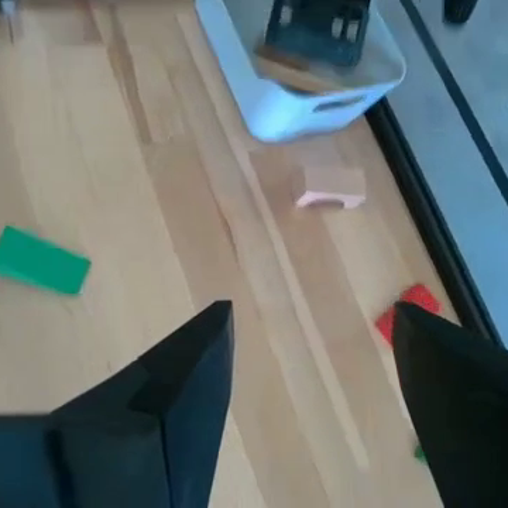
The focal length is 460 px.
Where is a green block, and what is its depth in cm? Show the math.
Location: (38, 261)
Edges: (31, 286), (47, 240)
Apparent span = √((47 − 31)² + (286 − 240)²) = 49 px
Real span ≈ 3.4 cm
Depth = focal length × real span ÷ apparent span = 460 × 3.4 ÷ 49 = 31.9 cm
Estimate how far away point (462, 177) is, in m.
1.673
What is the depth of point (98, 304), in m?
0.341
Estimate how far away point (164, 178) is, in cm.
39.0
